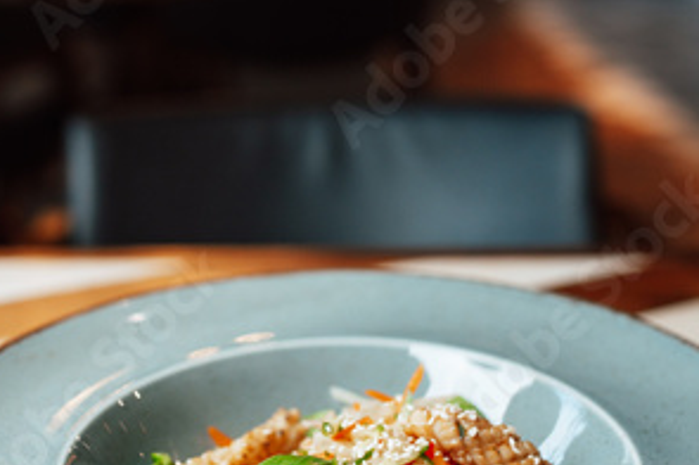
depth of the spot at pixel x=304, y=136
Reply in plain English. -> The distance from the camera to the spot at pixel x=304, y=136 is 1161 mm.
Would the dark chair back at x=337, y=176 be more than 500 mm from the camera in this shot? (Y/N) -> Y
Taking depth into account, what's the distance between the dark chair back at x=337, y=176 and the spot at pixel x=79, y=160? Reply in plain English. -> The vector from the dark chair back at x=337, y=176 to the spot at pixel x=79, y=160 has a length of 189 mm.
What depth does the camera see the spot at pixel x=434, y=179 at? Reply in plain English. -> From the lens, the spot at pixel x=434, y=179 is about 1145 mm away.
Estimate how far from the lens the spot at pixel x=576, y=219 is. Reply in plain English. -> The distance from the camera to the spot at pixel x=576, y=219 is 1111 mm.
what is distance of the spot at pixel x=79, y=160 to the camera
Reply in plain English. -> From the lens, the spot at pixel x=79, y=160 is about 1122 mm away.
